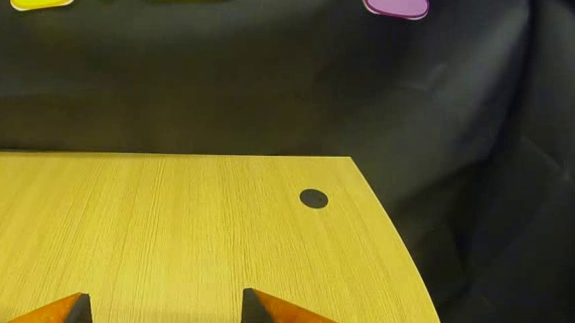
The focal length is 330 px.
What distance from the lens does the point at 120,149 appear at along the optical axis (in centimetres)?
54.3

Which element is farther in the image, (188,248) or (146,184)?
(146,184)

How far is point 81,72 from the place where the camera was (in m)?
0.411

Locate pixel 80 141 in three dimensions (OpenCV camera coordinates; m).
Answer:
(-0.376, -0.043, 0.500)

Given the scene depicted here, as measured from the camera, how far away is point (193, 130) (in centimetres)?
55.6

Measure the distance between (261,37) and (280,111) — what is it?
6.19 inches

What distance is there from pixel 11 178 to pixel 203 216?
379 millimetres

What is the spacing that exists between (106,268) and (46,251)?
3.90 inches

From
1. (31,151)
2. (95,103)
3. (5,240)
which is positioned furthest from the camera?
(31,151)

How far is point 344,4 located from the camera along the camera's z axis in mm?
470

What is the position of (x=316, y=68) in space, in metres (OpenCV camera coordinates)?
(0.058, -0.175, 0.534)

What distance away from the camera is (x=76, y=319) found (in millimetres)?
100

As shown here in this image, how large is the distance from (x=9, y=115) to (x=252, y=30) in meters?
0.462

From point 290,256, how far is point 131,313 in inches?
9.51

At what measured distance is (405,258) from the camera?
50.5 cm

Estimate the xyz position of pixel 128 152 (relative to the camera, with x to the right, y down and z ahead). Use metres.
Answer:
(-0.298, -0.019, 0.555)

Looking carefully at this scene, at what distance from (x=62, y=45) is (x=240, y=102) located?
0.313 m

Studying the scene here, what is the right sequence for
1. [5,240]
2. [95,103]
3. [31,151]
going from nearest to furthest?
[5,240] → [95,103] → [31,151]

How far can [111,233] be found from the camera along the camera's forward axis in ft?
1.355

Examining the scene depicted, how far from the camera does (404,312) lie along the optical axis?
1.344ft

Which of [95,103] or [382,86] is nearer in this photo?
[95,103]

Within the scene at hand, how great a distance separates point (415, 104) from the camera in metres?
0.629
